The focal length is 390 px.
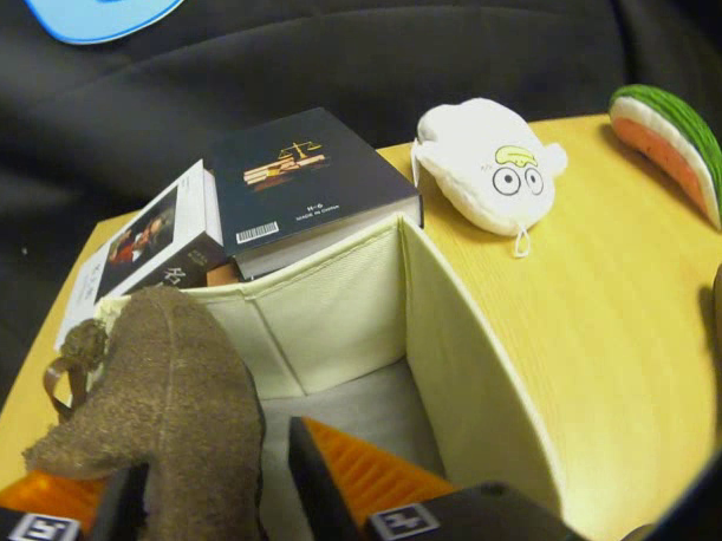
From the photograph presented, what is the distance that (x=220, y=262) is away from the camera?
32.0 centimetres

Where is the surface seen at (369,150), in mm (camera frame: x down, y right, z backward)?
(-133, 15, -368)

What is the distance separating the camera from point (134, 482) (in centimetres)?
8.1

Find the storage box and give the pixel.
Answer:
[467,383]

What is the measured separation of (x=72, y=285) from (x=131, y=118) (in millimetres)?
339

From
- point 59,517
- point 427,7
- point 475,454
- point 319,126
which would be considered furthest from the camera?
point 427,7

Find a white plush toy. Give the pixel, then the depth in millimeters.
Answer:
(490, 164), 380 millimeters

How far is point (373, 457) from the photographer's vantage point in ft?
0.359

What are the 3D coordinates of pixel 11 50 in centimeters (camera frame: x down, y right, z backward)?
(-44.1, -51.7, -33.6)

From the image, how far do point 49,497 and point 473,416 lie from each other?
186mm

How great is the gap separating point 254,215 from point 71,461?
265 mm

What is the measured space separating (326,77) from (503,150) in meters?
0.366

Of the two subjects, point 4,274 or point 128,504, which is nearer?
point 128,504

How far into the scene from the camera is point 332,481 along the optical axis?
95mm

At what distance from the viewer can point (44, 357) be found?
0.347 m

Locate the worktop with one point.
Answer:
[609,300]

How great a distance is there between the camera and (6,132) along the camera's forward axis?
419mm

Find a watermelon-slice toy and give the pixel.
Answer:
(674, 152)

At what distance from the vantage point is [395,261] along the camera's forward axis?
0.770ft

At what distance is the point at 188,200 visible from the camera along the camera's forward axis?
36.4 centimetres

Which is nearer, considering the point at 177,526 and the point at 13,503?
the point at 13,503

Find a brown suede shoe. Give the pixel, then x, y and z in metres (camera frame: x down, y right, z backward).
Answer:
[183, 430], at (0.063, -0.054, -0.109)
